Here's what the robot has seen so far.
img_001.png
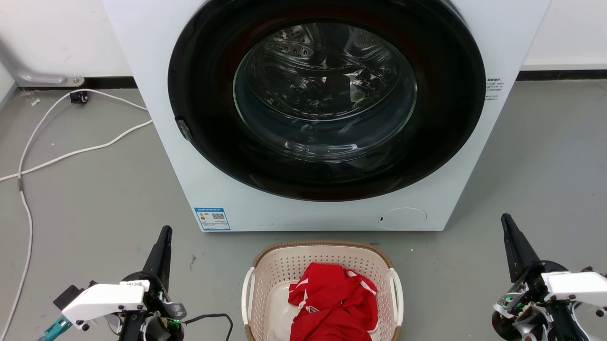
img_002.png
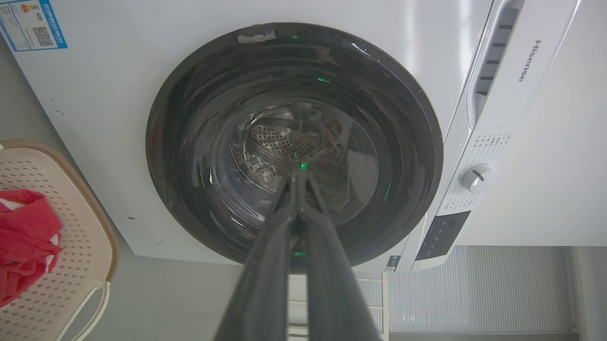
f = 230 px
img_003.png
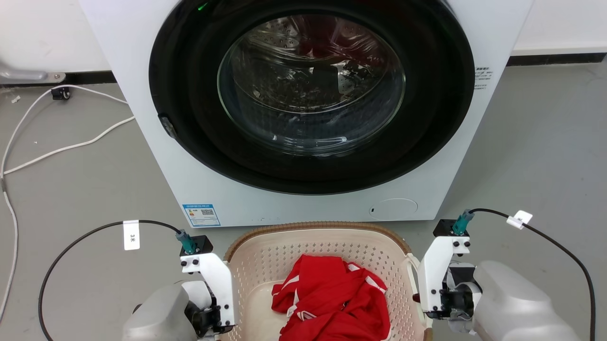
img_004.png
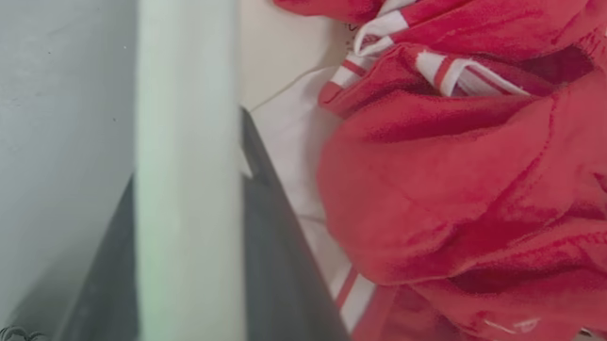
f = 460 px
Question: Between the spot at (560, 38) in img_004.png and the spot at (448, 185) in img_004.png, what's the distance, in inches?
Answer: 3.5

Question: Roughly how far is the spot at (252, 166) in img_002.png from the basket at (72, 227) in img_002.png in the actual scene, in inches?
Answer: 13.7

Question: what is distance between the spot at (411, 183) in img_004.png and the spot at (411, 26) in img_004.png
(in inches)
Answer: 3.0

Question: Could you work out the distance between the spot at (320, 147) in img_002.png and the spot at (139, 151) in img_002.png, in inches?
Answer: 13.8

